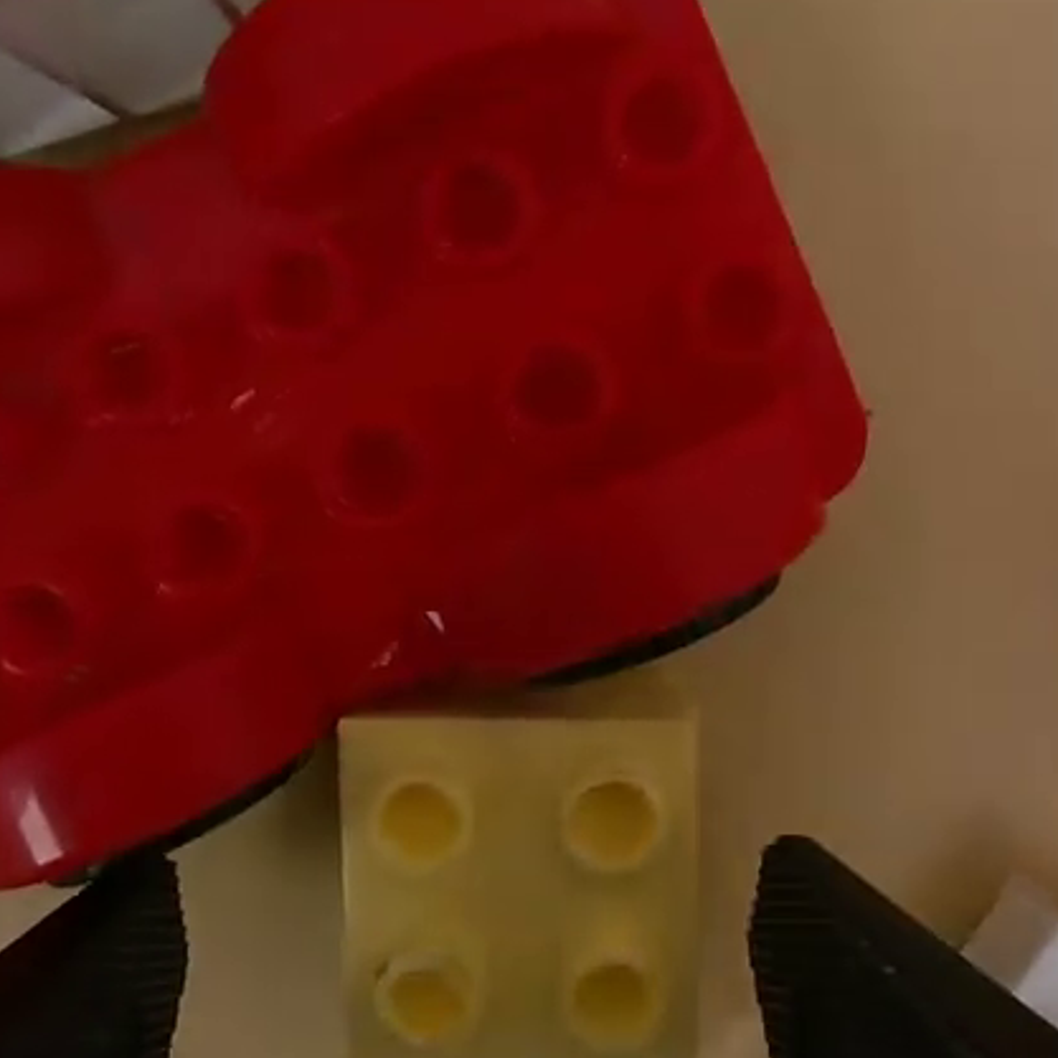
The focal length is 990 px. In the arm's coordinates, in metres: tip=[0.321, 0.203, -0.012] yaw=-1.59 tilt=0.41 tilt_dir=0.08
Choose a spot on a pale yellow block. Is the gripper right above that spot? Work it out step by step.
Pale yellow block: at (521, 835)
Where the gripper would land: (470, 899)
Error right in the picture ~ 0.005 m
Error up in the picture ~ 0.009 m
Picture right, in the arm's axes = (cos(yaw), sin(yaw)) = (cos(-1.59), sin(-1.59)) = (-0.019, -1.000)
Picture up, in the arm's axes = (-sin(yaw), cos(yaw)) = (1.000, -0.019)
Move = error right * picture right + error up * picture up = 0.005 * (-0.019, -1.000) + 0.009 * (1.000, -0.019) = (0.009, -0.005) m
New position = tip + move = (0.321, 0.203) + (0.009, -0.005) = (0.330, 0.198) m
Length of the move = sqrt(0.009**2 + (-0.005)**2) = 0.010 m
Lined up (within 0.02 m)? 0.010 < 0.02, so yes
